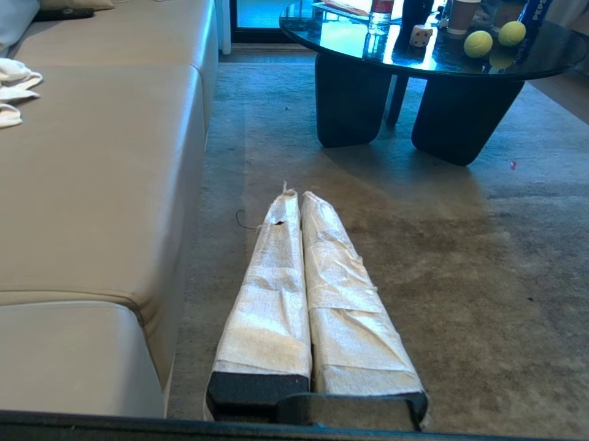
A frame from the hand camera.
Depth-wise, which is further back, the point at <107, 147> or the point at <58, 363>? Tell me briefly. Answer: The point at <107, 147> is the farther one.
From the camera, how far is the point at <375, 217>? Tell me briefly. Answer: Depth: 48.9 inches.
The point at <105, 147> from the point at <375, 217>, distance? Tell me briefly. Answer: About 32.8 inches, straight-line.
